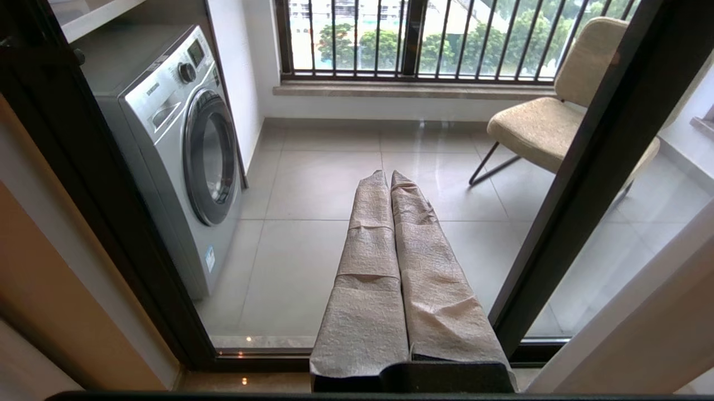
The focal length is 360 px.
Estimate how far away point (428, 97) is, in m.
2.16
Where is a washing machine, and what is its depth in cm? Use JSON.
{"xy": [149, 68], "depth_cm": 94.8}
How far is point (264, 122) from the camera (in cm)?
219.0
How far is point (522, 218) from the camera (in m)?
1.79
